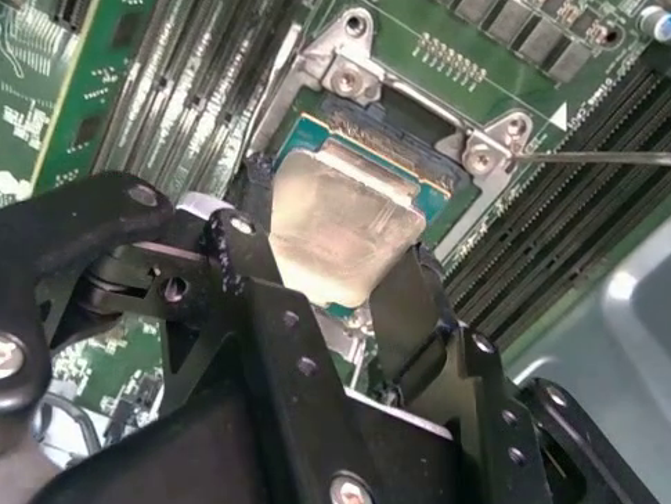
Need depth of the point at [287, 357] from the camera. 8 centimetres
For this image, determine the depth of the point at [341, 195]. 14 centimetres
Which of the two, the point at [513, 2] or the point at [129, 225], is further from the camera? The point at [513, 2]
